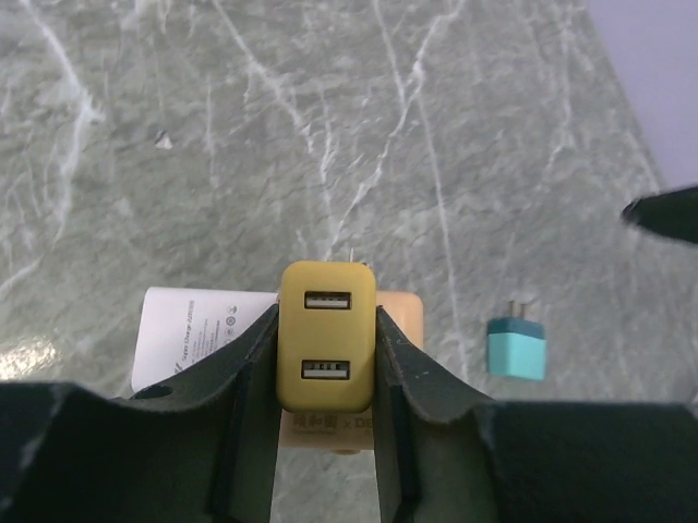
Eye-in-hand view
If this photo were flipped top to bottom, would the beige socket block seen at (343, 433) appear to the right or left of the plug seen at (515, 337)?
left
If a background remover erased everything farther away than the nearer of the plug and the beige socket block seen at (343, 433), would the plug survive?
no
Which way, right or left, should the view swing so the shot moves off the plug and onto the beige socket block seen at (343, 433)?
left
